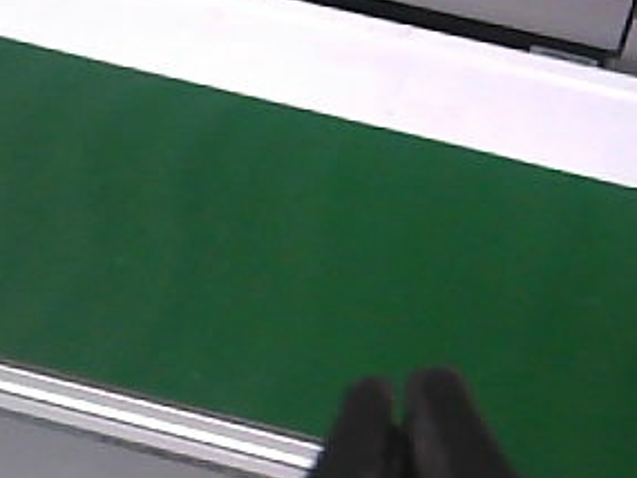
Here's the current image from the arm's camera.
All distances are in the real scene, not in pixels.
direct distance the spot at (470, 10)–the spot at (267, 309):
30.0 cm
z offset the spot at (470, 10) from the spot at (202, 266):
23.0 cm
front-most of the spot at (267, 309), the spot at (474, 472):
the spot at (474, 472)
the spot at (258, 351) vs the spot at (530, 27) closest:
the spot at (258, 351)
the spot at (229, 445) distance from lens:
32.5 cm
